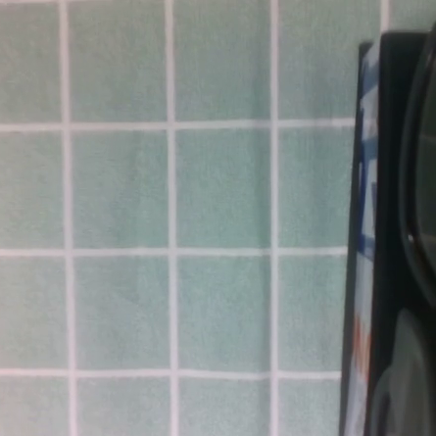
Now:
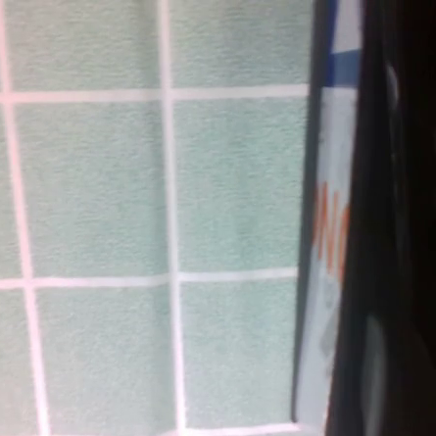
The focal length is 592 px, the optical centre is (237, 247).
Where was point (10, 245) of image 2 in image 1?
[165, 347]
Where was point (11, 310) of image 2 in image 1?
[161, 392]
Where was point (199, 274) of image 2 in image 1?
[291, 374]
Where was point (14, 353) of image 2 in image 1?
[160, 424]
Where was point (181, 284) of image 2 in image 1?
[279, 380]
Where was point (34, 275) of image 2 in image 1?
[179, 369]
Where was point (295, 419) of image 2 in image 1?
out of view
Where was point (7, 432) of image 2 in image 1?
out of view
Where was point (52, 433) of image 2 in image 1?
out of view
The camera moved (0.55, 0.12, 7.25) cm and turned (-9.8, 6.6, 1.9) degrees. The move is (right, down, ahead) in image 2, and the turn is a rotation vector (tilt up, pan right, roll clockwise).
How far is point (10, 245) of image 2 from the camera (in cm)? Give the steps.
Match in image 1: (165, 347)
Lens distortion: small
With the camera's turn undone = (165, 347) rotated by (9.8, -6.6, -1.9) degrees = (98, 249)
Disparity in x = 98 − 10 = 88 px
Pixels from centre = 98 − 237 = -139 px
Depth = (focal length × move right − pixels from centre × move ahead) / disparity = (592 × 0.55 − (-139) × 7.25) / 88 = (325.6 − (-1007.75)) / 88 = 1333.35 / 88 = 15.2 cm
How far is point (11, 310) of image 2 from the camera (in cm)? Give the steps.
Match in image 1: (161, 392)
Lens distortion: small
With the camera's turn undone = (161, 392) rotated by (9.8, -6.6, -1.9) degrees = (96, 293)
Disparity in x = 96 − 11 = 85 px
Pixels from centre = 96 − 237 = -141 px
Depth = (focal length × move right − pixels from centre × move ahead) / disparity = (592 × 0.55 − (-141) × 7.25) / 85 = (325.6 − (-1022.25)) / 85 = 1347.85 / 85 = 15.9 cm
